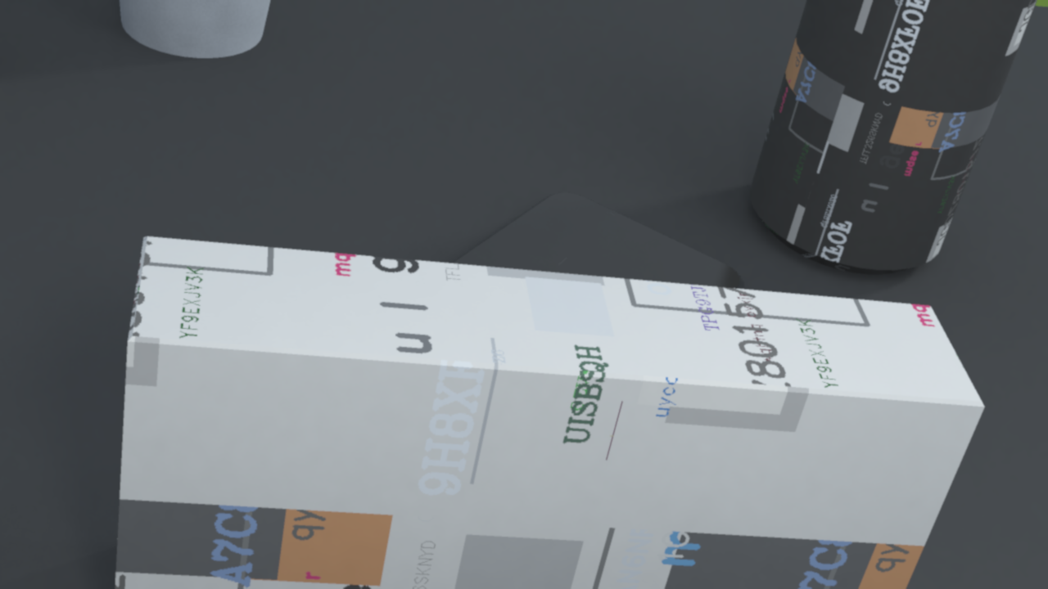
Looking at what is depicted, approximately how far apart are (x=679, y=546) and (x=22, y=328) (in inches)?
8.08

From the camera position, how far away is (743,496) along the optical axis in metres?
0.357

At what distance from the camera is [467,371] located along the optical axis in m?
0.329

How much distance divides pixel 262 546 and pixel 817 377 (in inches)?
4.94

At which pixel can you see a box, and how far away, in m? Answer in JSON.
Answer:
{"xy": [521, 429], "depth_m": 0.339}

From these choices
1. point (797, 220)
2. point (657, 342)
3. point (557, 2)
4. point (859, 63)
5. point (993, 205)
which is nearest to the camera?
point (657, 342)

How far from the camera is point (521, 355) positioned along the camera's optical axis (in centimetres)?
33.3

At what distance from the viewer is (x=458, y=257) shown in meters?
0.514

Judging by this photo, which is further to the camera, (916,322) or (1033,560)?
(1033,560)

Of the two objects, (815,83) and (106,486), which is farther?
(815,83)

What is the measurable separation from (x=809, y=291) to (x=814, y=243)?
0.060 ft

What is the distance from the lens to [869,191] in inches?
21.23

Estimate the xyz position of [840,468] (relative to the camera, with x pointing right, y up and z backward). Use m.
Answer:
(0.070, -0.038, -0.356)

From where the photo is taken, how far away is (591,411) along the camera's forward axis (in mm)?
338

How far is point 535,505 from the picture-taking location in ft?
1.156

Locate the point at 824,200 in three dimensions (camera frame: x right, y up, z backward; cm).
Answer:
(10.2, 3.2, -54.7)

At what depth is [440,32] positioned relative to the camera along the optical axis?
663mm
